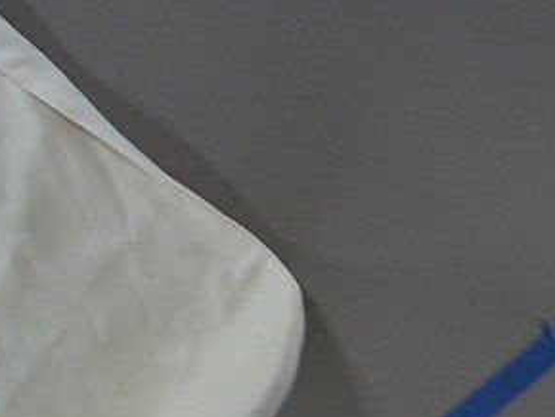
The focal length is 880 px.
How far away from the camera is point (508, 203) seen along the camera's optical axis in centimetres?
29.5

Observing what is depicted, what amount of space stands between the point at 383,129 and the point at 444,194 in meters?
0.029

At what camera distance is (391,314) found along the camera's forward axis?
0.306m

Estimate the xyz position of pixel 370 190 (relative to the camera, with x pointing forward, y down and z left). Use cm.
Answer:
(30.1, -0.6, -3.1)

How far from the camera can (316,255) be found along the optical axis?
30.6cm

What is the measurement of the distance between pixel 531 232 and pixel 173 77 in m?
0.129

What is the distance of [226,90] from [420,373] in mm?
116

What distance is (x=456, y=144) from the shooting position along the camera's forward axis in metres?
0.295

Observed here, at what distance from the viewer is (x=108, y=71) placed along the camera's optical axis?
30.7 cm

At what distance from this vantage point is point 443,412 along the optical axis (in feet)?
1.012

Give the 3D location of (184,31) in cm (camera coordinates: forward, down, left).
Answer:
(30.2, -6.1, 3.2)

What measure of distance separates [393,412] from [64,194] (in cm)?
13.5

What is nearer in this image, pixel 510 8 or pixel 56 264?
pixel 510 8

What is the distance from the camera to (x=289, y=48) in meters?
0.297

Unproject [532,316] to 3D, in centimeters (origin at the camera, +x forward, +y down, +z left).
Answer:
(30.0, 3.5, -8.2)

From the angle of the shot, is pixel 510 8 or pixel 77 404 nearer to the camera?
pixel 510 8

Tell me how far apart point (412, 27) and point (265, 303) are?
10.3 cm

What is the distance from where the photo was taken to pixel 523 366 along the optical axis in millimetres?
303

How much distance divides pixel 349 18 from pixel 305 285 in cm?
9.2

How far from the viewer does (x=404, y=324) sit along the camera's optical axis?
1.003 ft
